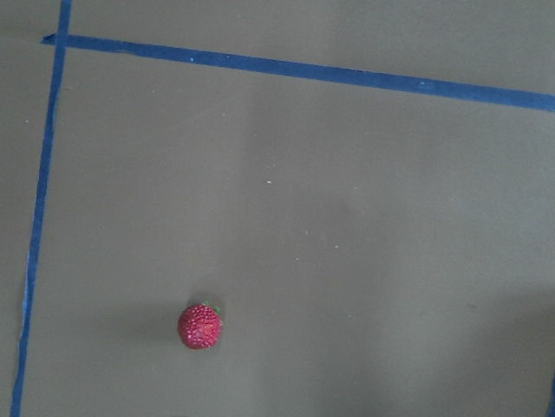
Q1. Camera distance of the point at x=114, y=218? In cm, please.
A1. The point at x=114, y=218 sits about 31.6 cm away.

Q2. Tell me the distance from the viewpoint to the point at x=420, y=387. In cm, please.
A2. It's roughly 27.6 cm from the lens.

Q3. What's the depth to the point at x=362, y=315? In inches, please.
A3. Somewhere near 11.1 in.

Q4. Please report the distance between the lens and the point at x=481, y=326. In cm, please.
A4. About 26.5 cm from the camera.

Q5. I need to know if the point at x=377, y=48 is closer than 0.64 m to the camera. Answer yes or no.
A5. Yes

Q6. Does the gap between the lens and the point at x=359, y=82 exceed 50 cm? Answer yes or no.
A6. No

